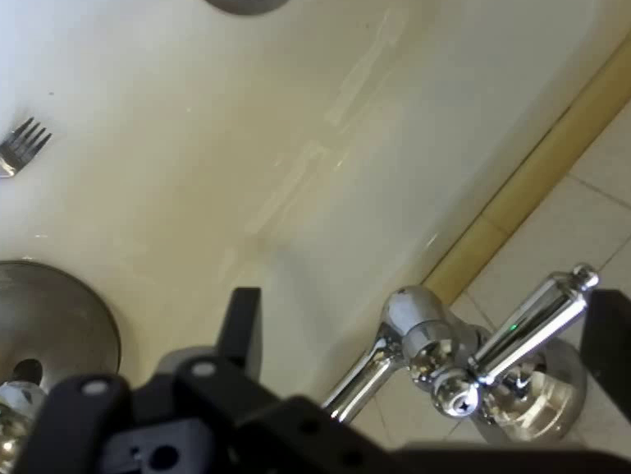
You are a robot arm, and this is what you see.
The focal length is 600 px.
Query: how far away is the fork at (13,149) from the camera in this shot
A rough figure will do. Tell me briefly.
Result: About 53 centimeters from the camera.
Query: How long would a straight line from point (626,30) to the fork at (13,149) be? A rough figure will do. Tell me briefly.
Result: Estimated: 50 centimeters.
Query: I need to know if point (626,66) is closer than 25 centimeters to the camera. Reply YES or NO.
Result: NO.
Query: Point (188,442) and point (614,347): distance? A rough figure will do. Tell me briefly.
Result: About 10 centimeters.
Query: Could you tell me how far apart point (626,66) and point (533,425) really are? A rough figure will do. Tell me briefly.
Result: About 25 centimeters, straight-line.
